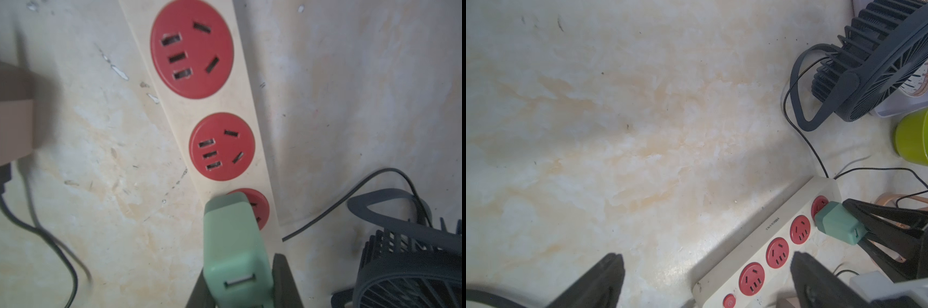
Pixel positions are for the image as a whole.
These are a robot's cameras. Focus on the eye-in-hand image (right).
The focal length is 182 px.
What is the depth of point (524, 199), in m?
0.163
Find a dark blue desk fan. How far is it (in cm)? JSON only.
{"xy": [874, 64], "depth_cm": 18.4}
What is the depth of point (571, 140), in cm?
17.6
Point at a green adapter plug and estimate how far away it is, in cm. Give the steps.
Position in the image: (838, 222)
Edges: (830, 235), (851, 213)
Apparent size = √((851 − 830)² + (235 − 213)²) = 30 px
Physical size ≈ 3.6 cm
Depth = focal length × physical size ÷ apparent size = 182 × 3.6 ÷ 30 = 21.8 cm
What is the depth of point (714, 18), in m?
0.231
